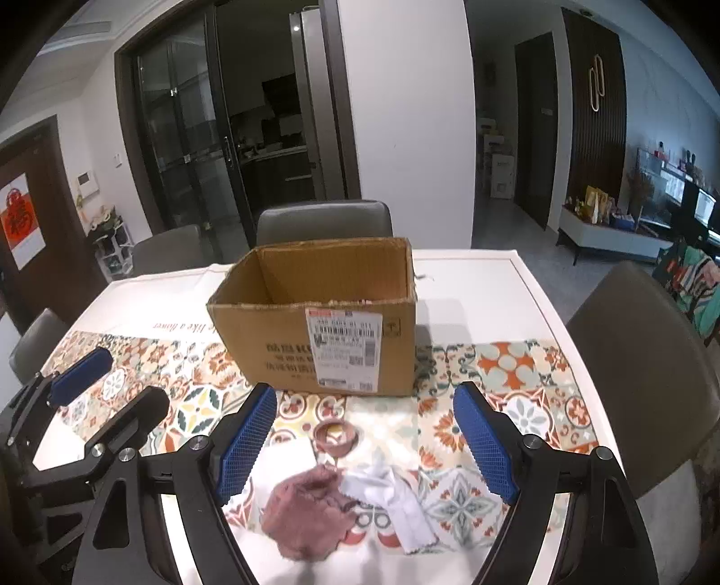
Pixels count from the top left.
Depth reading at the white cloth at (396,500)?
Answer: 22.8 cm
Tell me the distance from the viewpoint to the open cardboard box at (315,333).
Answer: 27.7 cm
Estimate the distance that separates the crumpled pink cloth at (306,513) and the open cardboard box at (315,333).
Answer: 18.4 cm
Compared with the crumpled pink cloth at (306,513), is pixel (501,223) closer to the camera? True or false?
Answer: false
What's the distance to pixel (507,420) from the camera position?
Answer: 8.3 cm
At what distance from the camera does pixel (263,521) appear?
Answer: 20.9 cm
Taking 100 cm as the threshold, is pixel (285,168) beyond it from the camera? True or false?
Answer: true
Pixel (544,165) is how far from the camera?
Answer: 205.9 cm
